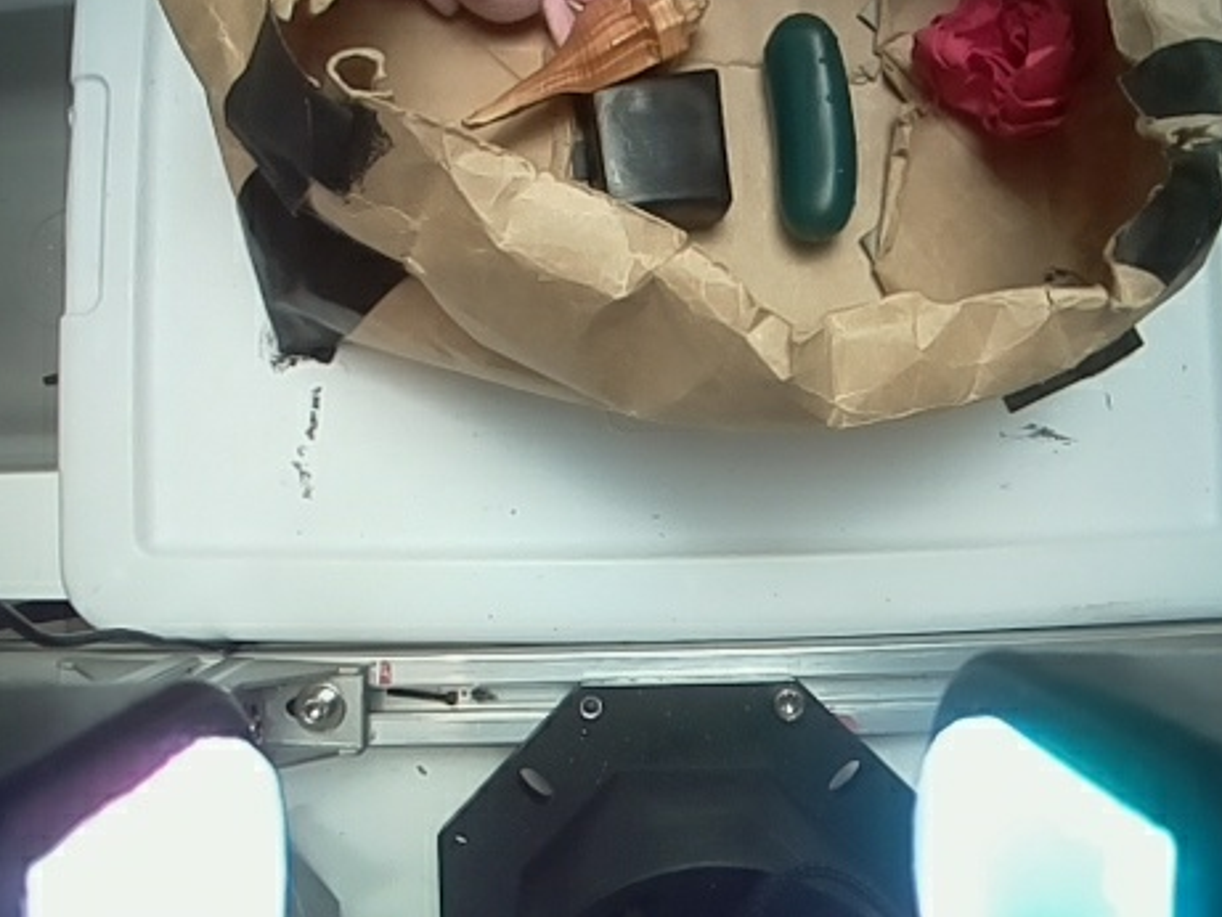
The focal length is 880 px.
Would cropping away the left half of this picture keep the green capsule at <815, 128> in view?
yes
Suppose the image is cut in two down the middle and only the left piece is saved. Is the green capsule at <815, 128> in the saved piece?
no
